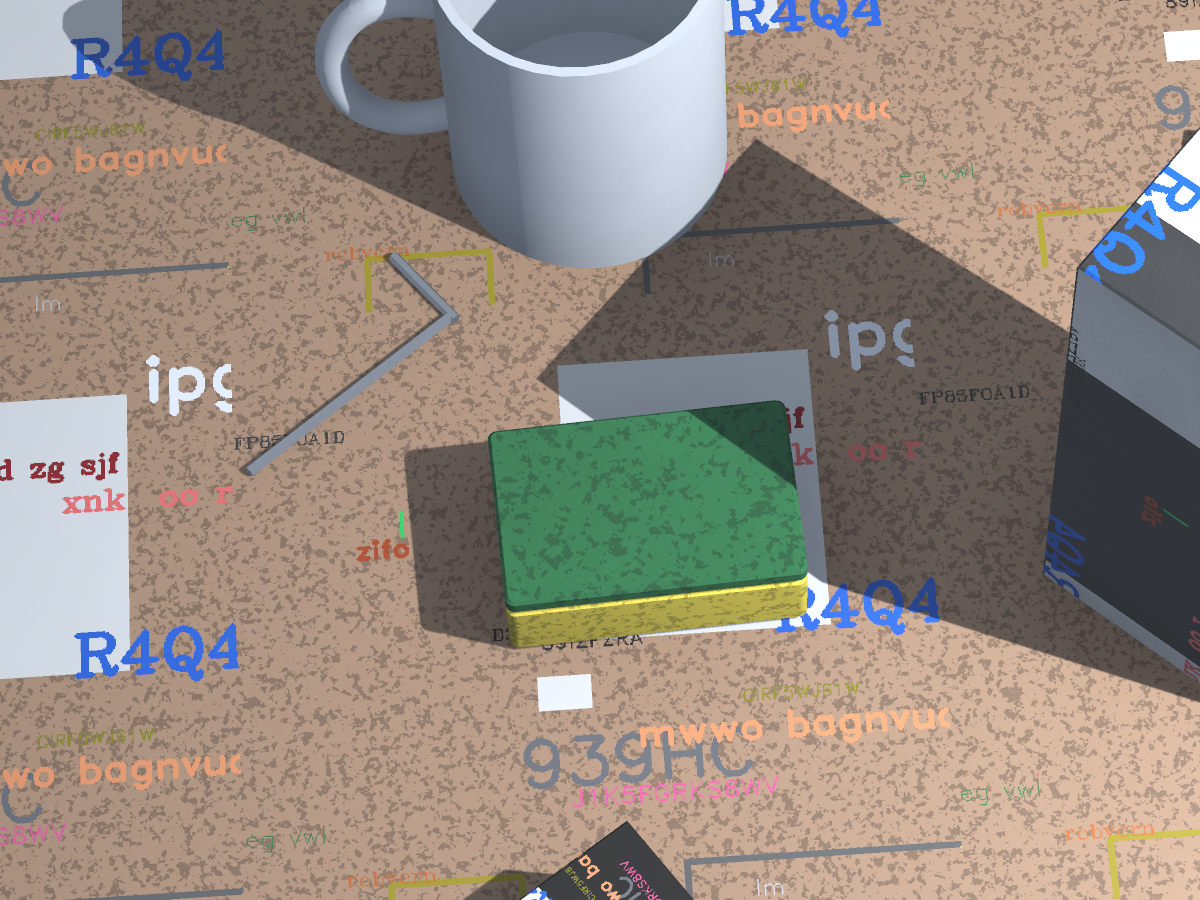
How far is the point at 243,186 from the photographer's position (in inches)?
57.41

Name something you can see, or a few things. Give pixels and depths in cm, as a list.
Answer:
- sponge [648, 523]: 136.6 cm

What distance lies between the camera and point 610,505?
1369mm

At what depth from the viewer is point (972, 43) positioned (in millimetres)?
1472

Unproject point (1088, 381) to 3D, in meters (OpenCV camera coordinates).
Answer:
(0.130, -0.018, 1.271)

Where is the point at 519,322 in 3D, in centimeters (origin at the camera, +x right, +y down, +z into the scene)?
(-2.4, -3.8, 143.3)

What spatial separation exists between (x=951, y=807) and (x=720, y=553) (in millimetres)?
98

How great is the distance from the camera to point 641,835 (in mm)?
1356

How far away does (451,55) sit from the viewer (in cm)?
137.2

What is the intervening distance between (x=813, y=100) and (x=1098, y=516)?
198 mm

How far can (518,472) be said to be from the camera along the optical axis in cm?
137.5

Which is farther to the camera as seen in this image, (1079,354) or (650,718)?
(650,718)

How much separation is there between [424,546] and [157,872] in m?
0.126

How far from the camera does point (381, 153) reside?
146.2 cm

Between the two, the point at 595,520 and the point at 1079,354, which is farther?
the point at 595,520

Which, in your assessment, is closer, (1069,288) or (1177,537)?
(1177,537)

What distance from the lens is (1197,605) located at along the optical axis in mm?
1331

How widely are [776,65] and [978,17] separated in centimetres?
6.5
